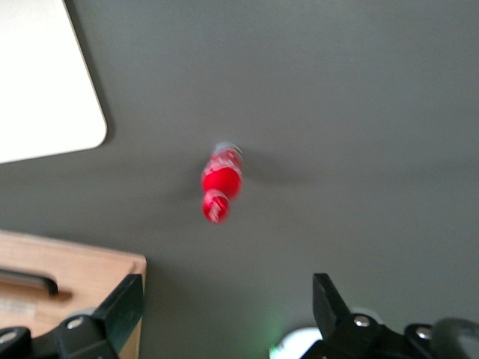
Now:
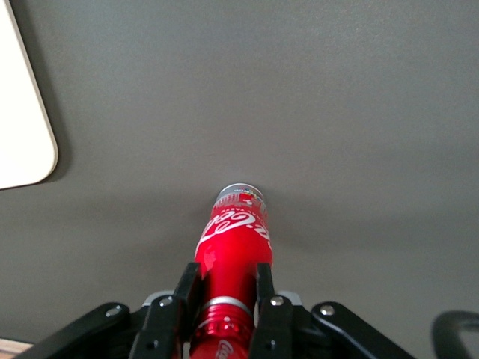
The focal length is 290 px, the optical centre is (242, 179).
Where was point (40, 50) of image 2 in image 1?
[94, 64]
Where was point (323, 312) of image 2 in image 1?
on the gripper
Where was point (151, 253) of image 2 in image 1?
[167, 189]
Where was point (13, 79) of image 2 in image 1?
[79, 83]
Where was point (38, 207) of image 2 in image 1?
[95, 162]
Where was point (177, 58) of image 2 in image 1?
[180, 68]
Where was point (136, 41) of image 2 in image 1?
[154, 58]
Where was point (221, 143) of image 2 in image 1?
[209, 120]
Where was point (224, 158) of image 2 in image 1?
[210, 129]
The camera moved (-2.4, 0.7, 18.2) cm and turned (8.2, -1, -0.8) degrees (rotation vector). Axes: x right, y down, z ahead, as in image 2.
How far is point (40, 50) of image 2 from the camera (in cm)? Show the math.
In image 1: (94, 64)
Lens distortion: small
Corrected for the turn = (94, 64) rotated by (-8.2, 1, 0.8) degrees = (108, 109)
Shift in x = 108 - 40 = 68 px
Pixels from centre = 108 - 242 = -134 px
Depth = (focal length * move right - pixels from centre * move ahead) / shift = (290 * (-2.4) - (-134) * 18.2) / 68 = (-696 - (-2438.8)) / 68 = 1742.8 / 68 = 25.6 cm
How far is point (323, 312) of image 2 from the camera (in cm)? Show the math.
In image 1: it moves with the camera, so can't triangulate
Estimated depth ~ 9.9 cm
